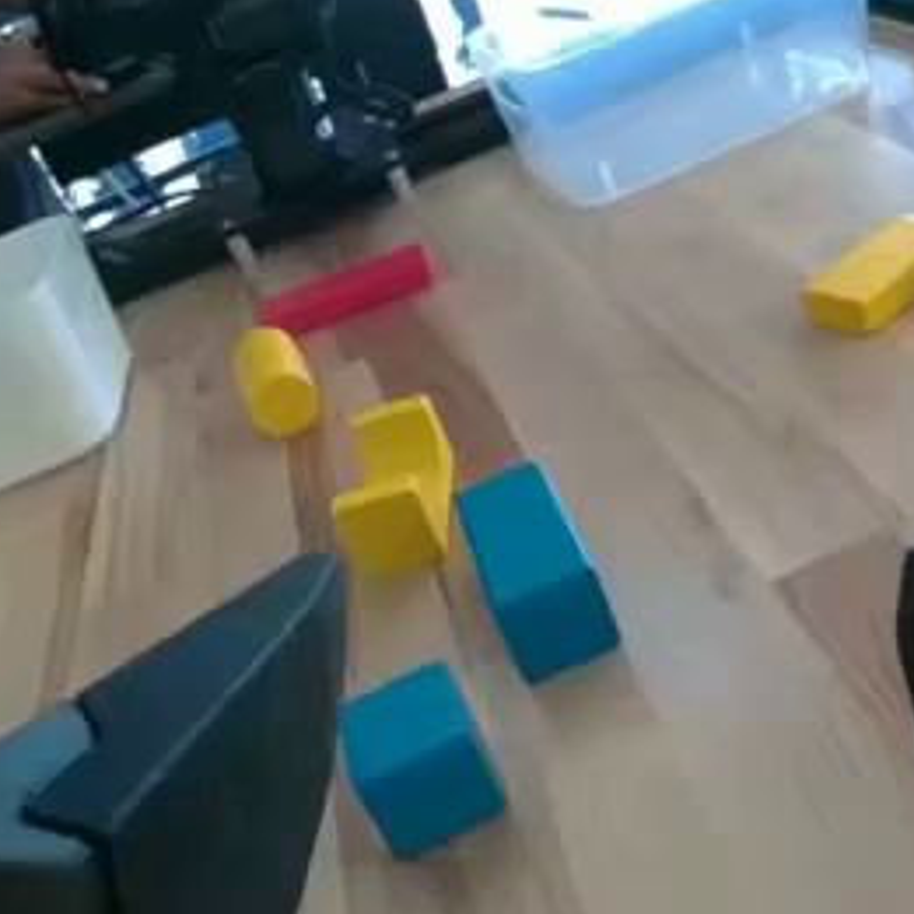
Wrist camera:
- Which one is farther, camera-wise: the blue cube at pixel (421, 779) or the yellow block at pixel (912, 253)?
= yellow block
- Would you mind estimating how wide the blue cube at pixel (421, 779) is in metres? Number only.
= 0.033
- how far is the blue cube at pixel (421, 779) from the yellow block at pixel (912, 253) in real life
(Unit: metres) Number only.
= 0.267
